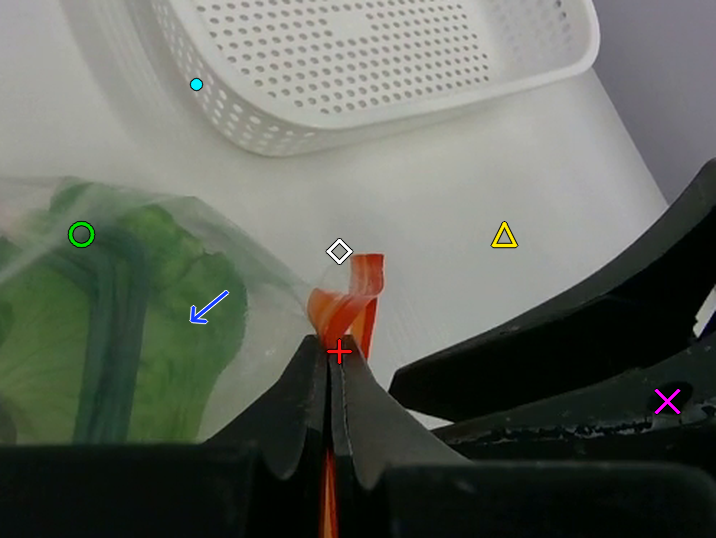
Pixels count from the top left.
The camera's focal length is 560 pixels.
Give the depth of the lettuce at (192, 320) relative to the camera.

roughly 32cm

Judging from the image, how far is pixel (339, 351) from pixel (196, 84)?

roughly 27cm

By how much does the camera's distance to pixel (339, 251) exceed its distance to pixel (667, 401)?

roughly 27cm

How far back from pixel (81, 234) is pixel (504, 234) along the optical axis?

roughly 16cm

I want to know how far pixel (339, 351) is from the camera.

roughly 13cm

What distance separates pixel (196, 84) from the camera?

roughly 34cm

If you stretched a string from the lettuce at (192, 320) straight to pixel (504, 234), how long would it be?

roughly 27cm

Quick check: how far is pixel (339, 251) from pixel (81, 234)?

roughly 16cm

